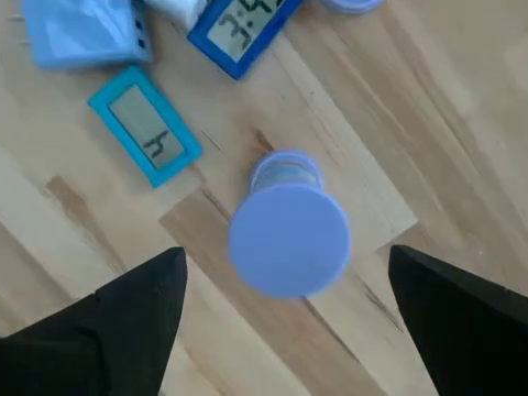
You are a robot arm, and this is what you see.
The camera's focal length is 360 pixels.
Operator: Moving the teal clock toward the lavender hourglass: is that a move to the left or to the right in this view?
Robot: right
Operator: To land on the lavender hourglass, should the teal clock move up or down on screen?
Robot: down
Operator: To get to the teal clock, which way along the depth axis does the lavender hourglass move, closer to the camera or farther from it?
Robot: farther
